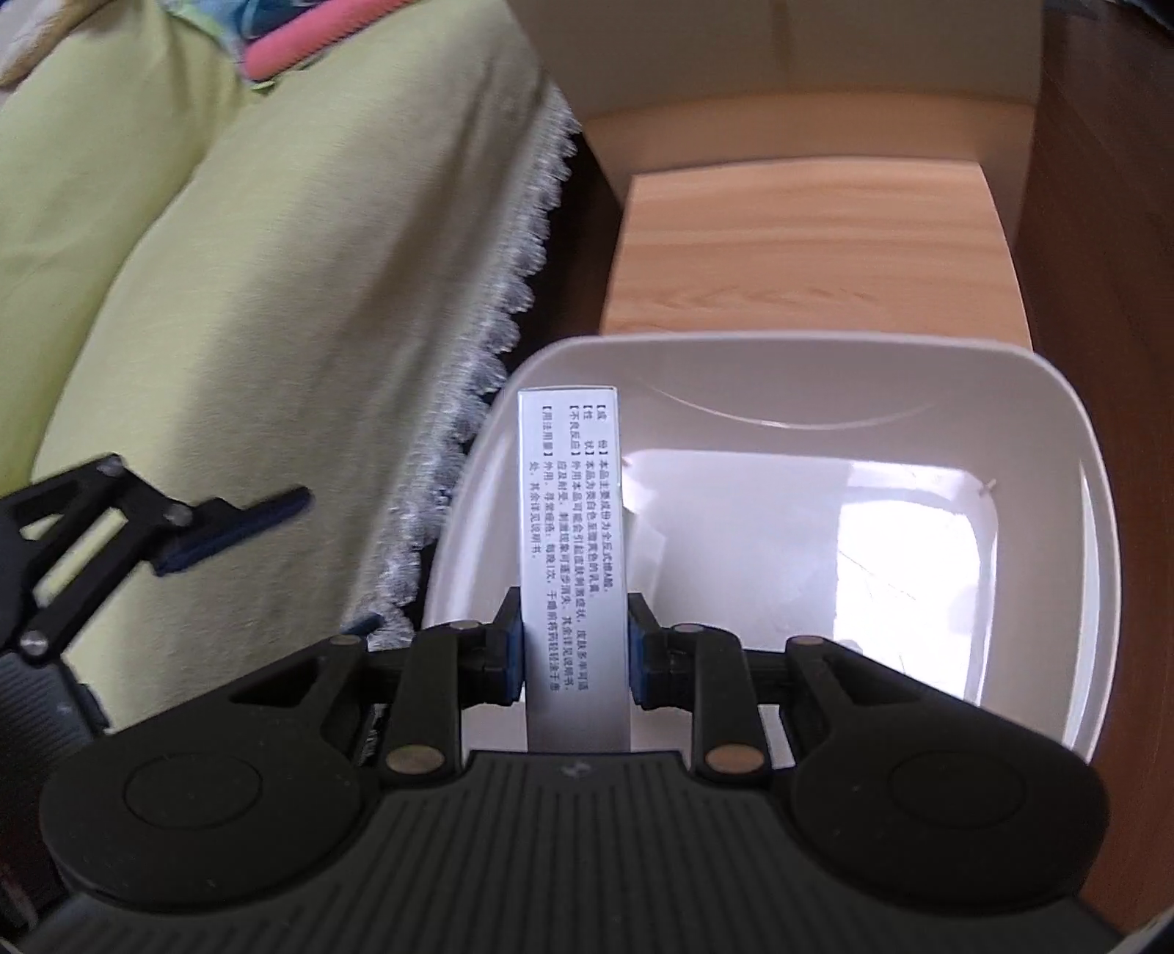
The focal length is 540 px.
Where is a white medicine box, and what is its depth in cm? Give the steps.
Location: (573, 529)
Opposite edges: (520, 571), (625, 568)
Span in pixels = √((625 - 520)² + (571 - 568)²) = 105 px
Actual span ≈ 2.3 cm
Distance = focal length × actual span / span in pixels = 540 × 2.3 / 105 = 11.8 cm
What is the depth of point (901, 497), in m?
0.271
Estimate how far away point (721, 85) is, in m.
0.340
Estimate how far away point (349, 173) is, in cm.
36.2
